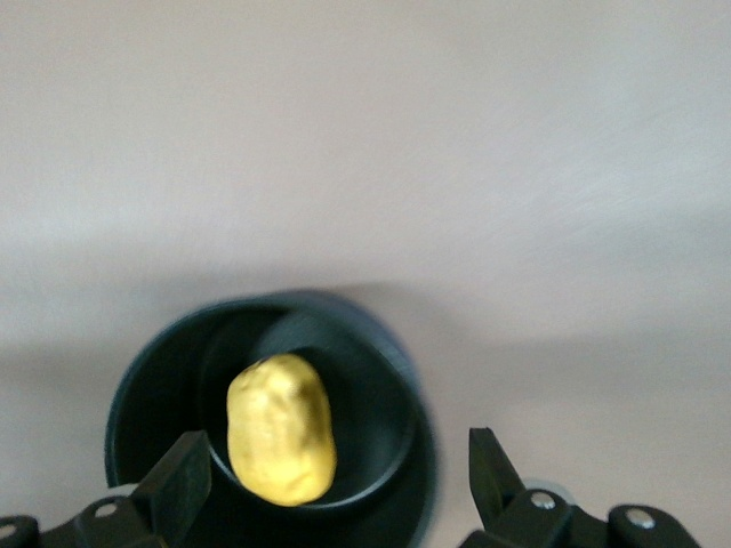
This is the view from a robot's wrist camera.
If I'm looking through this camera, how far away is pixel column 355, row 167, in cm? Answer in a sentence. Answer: The distance from the camera to pixel column 355, row 167 is 28.0 centimetres.
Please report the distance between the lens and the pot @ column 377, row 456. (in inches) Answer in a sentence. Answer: The pot @ column 377, row 456 lies at roughly 11.0 inches from the camera.
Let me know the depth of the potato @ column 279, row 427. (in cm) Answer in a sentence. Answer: Measured from the camera, the potato @ column 279, row 427 is 23.1 centimetres away.
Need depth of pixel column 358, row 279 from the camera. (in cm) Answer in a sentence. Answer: From the lens, pixel column 358, row 279 is about 28.4 centimetres away.
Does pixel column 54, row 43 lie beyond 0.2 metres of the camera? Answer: Yes
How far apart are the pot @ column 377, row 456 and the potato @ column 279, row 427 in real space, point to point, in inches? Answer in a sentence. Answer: The segment joining the pot @ column 377, row 456 and the potato @ column 279, row 427 has a length of 3.1 inches.
